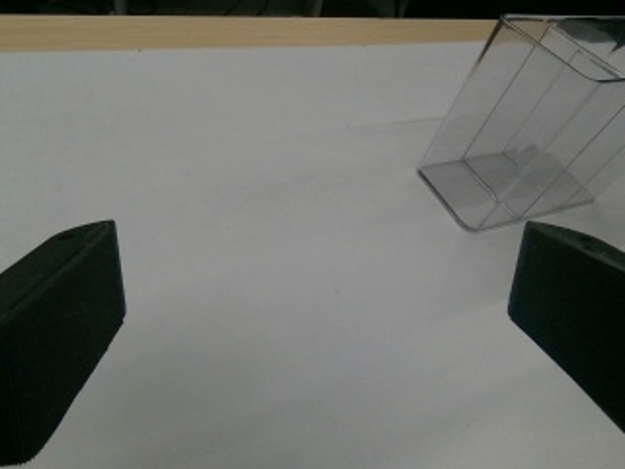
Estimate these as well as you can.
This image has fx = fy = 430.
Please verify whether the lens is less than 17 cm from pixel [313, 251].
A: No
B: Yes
A: No
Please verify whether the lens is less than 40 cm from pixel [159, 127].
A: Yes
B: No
A: Yes
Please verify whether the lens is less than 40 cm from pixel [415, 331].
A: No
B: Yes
B: Yes
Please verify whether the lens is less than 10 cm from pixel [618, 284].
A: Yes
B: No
A: Yes
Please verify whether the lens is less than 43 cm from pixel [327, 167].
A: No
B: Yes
B: Yes
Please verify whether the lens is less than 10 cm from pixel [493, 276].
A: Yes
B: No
B: No
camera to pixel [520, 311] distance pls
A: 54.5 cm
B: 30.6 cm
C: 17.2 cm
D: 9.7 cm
D: 9.7 cm
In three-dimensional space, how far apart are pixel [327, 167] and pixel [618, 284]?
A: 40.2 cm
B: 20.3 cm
B: 20.3 cm
